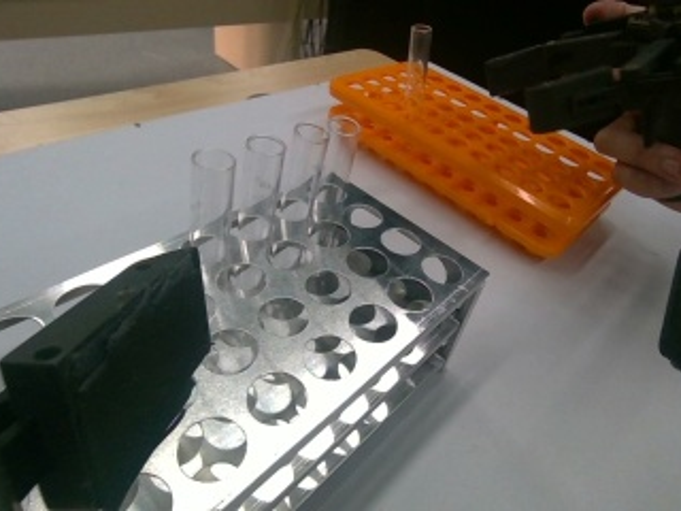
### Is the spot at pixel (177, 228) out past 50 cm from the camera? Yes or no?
No

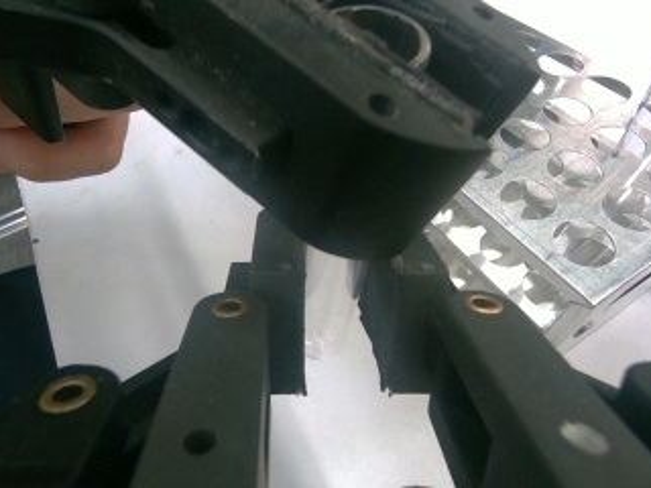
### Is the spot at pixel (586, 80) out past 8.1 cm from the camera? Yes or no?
Yes

